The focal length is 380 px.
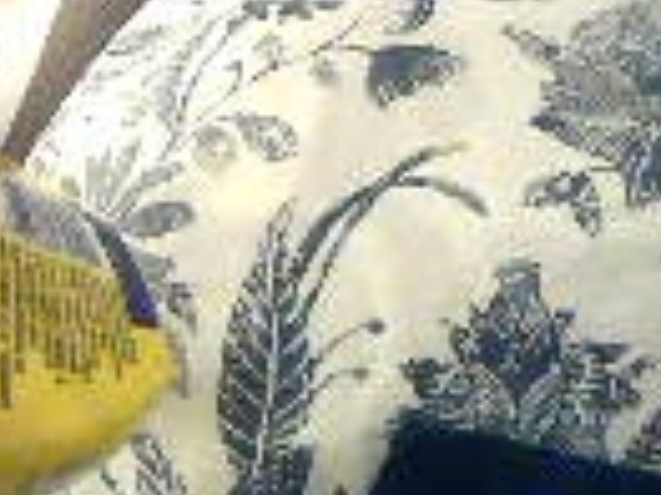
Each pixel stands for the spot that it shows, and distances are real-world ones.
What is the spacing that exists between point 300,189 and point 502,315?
0.077 metres

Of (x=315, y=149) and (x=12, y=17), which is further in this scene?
(x=12, y=17)

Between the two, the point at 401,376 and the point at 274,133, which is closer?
the point at 401,376

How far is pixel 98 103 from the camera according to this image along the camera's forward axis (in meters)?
0.185

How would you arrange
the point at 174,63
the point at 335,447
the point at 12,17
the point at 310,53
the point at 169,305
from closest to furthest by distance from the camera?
the point at 335,447 < the point at 169,305 < the point at 310,53 < the point at 174,63 < the point at 12,17

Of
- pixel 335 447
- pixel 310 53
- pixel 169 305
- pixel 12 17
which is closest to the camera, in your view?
pixel 335 447

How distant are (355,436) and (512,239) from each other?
0.073m

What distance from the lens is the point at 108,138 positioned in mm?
170

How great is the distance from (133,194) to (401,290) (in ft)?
0.389

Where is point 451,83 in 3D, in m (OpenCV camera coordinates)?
(0.048, -0.060, 0.139)

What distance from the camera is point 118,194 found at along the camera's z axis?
154mm

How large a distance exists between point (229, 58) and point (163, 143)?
54mm

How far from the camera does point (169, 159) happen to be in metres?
0.154

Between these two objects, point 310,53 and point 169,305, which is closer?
point 169,305

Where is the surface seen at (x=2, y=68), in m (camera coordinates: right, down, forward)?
(-2.404, -1.362, 1.974)

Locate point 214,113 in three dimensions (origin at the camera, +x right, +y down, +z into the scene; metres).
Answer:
(-0.050, -0.059, 0.157)

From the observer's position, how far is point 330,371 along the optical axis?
0.113 metres

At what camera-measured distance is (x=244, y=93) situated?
0.516ft

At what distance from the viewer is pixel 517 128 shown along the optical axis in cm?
12.8

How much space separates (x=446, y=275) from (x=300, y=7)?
0.144 meters

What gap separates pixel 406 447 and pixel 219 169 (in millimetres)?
117

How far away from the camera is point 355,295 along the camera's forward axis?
120mm

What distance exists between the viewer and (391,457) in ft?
0.318
